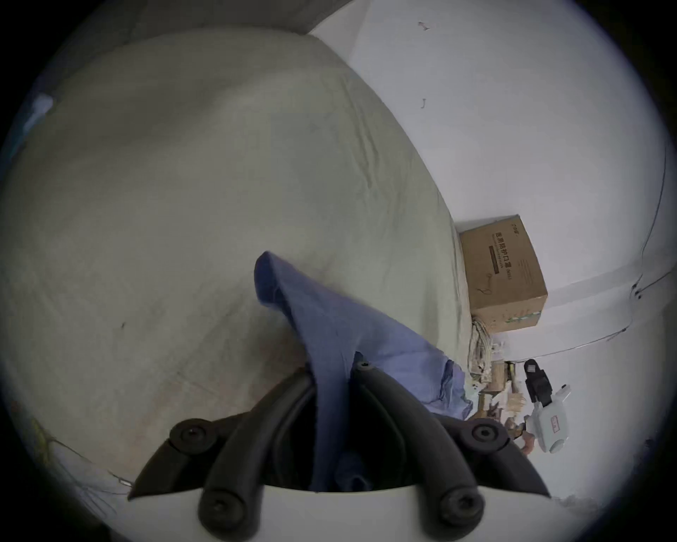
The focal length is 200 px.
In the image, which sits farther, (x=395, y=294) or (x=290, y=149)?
(x=395, y=294)

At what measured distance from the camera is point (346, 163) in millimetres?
294

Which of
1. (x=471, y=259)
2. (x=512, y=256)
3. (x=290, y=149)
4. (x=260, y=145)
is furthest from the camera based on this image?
(x=471, y=259)

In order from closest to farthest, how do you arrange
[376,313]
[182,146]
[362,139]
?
[182,146] → [376,313] → [362,139]

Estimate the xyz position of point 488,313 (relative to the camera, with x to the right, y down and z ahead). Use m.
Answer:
(0.869, 0.239, 0.942)

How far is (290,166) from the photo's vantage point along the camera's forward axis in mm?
203

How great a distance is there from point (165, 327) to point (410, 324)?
349 millimetres

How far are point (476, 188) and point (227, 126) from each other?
49.97 inches

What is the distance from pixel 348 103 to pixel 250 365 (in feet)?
1.842

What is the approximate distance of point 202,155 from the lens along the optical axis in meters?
0.128

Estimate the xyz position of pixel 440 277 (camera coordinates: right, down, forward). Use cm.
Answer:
(31.3, 1.5, 56.3)

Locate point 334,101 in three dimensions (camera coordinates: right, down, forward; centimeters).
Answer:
(-1.0, -37.1, 33.2)

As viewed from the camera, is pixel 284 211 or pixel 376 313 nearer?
pixel 284 211

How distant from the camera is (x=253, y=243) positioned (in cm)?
15.6

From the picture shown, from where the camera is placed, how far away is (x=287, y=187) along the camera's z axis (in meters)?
0.195

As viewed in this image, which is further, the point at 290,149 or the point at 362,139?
the point at 362,139

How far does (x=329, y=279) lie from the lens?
21.3 cm

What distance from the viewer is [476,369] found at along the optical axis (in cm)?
73.8

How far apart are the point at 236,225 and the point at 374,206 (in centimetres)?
24.2

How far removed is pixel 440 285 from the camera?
0.543 metres

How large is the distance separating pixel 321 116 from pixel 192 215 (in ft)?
0.932

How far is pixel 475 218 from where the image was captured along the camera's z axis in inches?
44.05

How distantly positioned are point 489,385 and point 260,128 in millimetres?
2281
